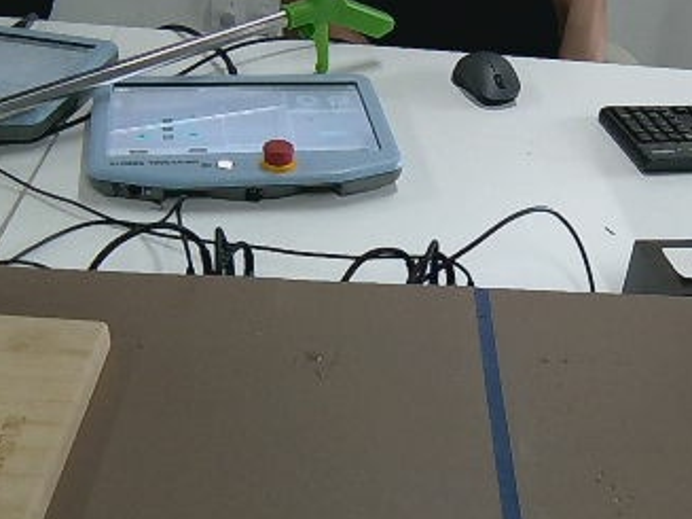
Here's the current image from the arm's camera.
In the depth comparison of the surface at (x=530, y=51) and the surface at (x=100, y=327), the closer one is the surface at (x=100, y=327).
Along the camera's viewing axis, the surface at (x=3, y=236) is 35.1 inches out.
The scene depth at the surface at (x=365, y=109) is 42.2 inches.
Comparing the surface at (x=542, y=344) with the surface at (x=492, y=189), the nearer to the camera is the surface at (x=542, y=344).
From the viewpoint of this photo, the surface at (x=83, y=297) is 25.4 inches away.
